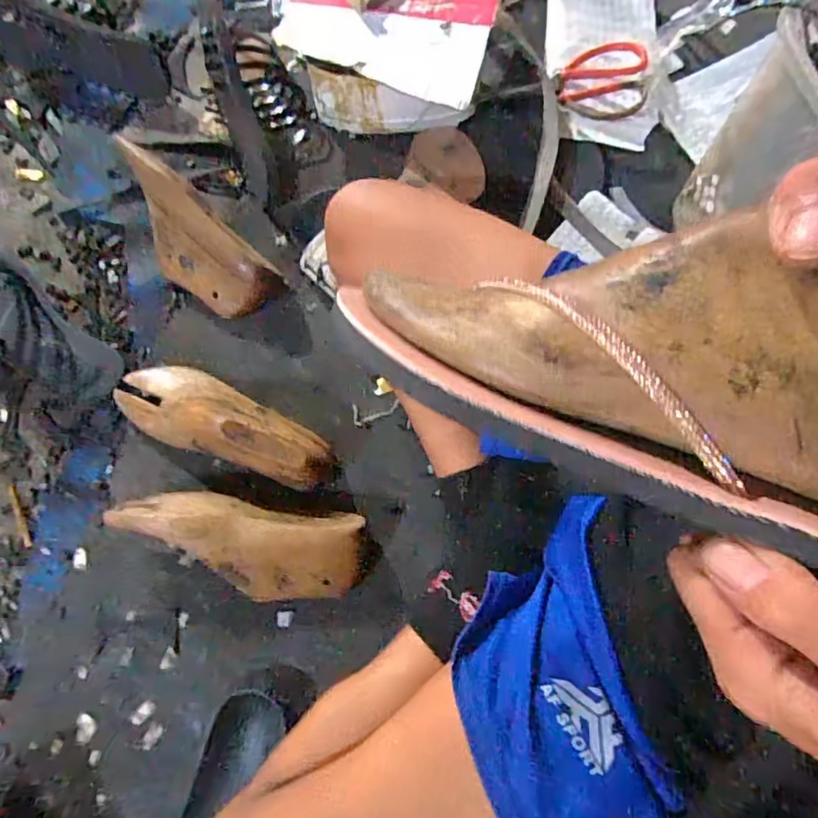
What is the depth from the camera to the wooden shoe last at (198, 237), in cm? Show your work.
Opposite edges: (114, 138), (273, 293)
True span across the line of sight ≈ 23.9 cm
Span in pixels = √((273 - 114)² + (293 - 138)²) = 222 px
Focal length ≈ 540 px
Distance from the camera = focal length · true span / span in pixels = 540 · 23.9 / 222 = 58.1 cm
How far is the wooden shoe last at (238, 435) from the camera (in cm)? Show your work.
Opposite edges: (115, 389), (334, 464)
True span across the line of sight ≈ 22.6 cm
Span in pixels = √((334 - 115)² + (464 - 389)²) = 231 px
Distance from the camera = focal length · true span / span in pixels = 540 · 22.6 / 231 = 52.8 cm
